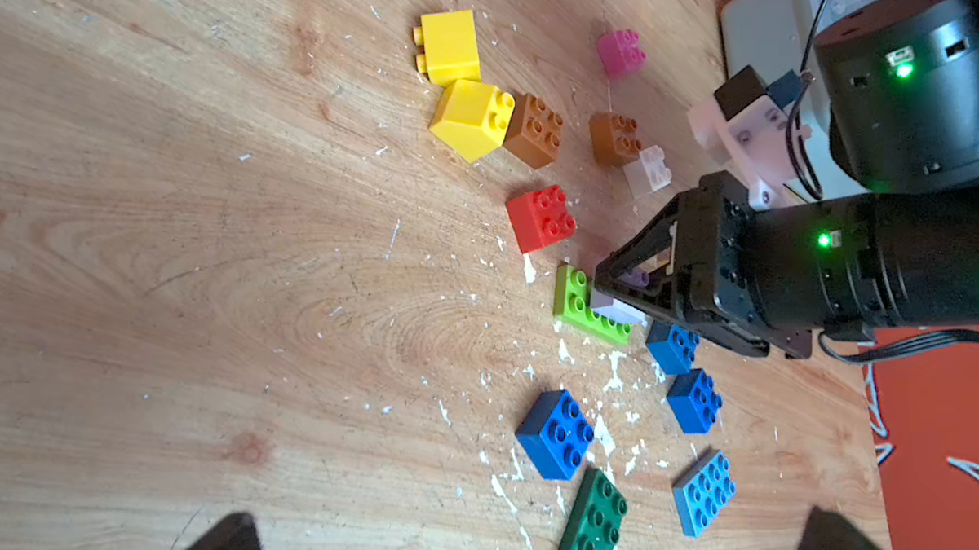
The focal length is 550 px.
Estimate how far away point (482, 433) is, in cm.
28.2
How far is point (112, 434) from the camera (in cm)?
18.0
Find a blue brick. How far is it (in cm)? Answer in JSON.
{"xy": [553, 434], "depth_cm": 29.0}
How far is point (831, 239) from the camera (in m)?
0.255
